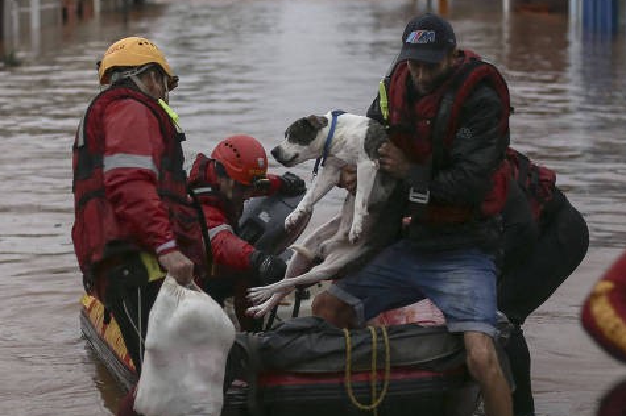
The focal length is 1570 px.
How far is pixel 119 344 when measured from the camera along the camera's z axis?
24.9 ft

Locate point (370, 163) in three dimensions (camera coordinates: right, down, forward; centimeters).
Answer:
(23, -18, 632)

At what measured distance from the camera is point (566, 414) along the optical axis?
7517mm

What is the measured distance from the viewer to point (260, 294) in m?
6.66

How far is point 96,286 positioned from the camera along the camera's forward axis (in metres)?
6.21

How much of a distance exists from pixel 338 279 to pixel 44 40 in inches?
1702

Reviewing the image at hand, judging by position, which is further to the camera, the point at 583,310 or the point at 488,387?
the point at 488,387

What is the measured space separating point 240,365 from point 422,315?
49.5 inches

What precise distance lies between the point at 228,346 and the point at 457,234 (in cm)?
104

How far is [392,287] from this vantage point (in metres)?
6.39

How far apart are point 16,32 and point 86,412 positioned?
4522 cm

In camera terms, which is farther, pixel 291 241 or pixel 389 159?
pixel 291 241

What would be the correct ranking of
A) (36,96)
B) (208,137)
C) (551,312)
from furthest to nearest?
(36,96), (208,137), (551,312)

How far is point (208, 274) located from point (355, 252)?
881 millimetres

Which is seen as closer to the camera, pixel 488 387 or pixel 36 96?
pixel 488 387

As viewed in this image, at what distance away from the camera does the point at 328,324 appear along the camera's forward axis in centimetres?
644

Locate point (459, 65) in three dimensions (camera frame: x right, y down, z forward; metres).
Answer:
(0.58, -0.56, 6.19)

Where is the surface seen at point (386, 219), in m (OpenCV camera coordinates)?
(0.30, 0.05, 6.37)

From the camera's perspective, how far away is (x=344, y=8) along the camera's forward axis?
7296cm

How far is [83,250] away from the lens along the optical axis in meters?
6.09

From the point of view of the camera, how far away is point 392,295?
6418 mm

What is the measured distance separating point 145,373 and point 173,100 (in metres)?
19.4

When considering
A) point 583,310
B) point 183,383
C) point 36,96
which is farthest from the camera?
point 36,96
